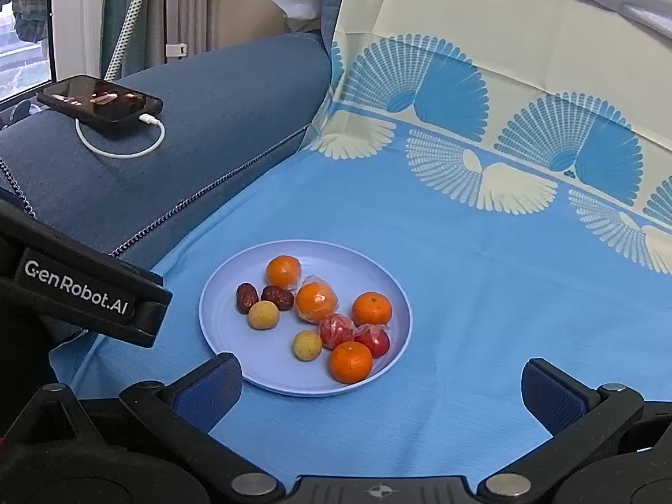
**Which sideways nudge to the black phone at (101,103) is the risky one with the small round tan-yellow fruit at (265,314) nearby, right or left from the camera's view?**
right

**Which has fewer pixel columns between it and the image's right edge: the small round tan-yellow fruit at (265,314) or the black phone?**
the small round tan-yellow fruit

**If you spun the picture half a turn, which of the small round tan-yellow fruit at (265,314) or the black phone would sit higher in the frame?**
the small round tan-yellow fruit

